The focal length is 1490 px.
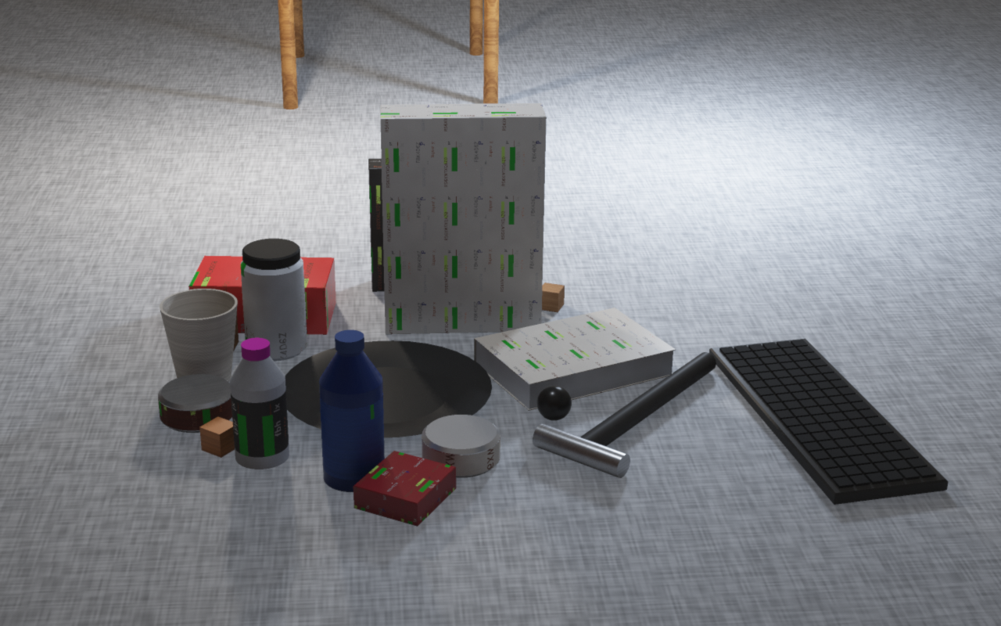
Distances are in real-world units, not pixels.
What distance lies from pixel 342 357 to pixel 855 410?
1.970ft

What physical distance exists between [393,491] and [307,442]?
183mm

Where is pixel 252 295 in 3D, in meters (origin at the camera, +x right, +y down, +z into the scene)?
(-0.299, -0.021, 1.806)

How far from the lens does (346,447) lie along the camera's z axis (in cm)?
154.1

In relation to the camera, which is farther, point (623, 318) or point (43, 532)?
point (623, 318)

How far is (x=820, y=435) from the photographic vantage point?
165.0 centimetres

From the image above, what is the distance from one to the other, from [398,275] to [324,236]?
0.373m

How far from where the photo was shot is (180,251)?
7.102 ft

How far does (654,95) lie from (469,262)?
1156mm

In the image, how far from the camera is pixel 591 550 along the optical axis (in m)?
1.468

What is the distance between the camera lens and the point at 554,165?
2535 mm

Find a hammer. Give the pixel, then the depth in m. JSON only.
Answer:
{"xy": [621, 422], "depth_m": 1.663}

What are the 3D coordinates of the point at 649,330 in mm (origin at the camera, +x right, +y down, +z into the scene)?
(193, 23, 1935)

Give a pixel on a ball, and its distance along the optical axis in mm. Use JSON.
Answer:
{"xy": [554, 403], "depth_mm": 1687}

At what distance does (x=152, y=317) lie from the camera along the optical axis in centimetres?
195.6

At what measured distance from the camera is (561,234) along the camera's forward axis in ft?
7.360

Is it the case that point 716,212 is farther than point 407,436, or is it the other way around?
point 716,212

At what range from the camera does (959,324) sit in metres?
1.964

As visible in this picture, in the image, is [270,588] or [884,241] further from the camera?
[884,241]
